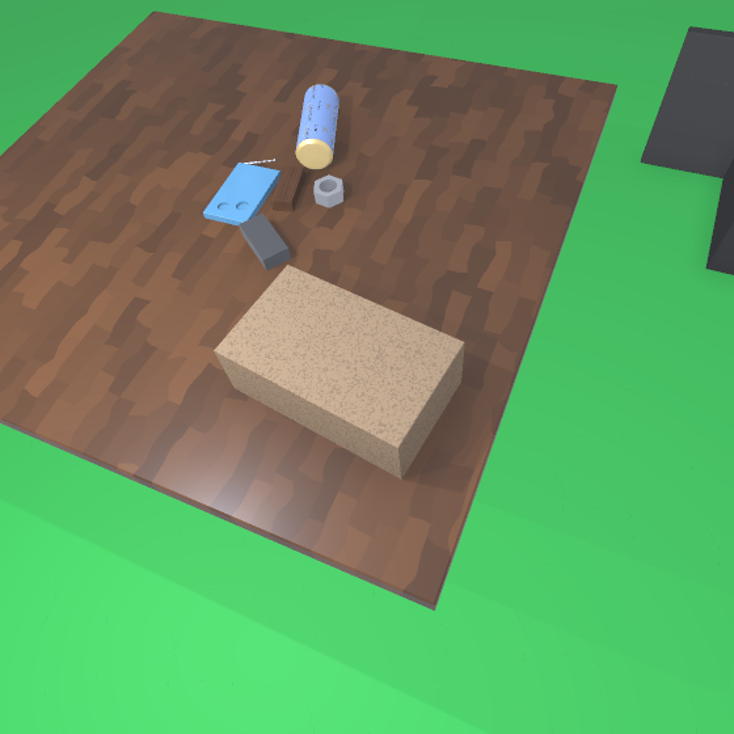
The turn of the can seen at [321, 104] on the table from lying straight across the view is 87°.
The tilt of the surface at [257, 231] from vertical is 90°.
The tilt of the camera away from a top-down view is 32°.
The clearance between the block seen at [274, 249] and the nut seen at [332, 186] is 76 millimetres.
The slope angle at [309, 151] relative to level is 89°.
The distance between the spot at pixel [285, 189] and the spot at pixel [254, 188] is 49 millimetres.
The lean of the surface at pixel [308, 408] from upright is 1°.
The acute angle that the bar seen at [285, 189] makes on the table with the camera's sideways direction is 79°.
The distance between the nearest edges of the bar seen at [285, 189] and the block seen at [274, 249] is 27 millimetres.
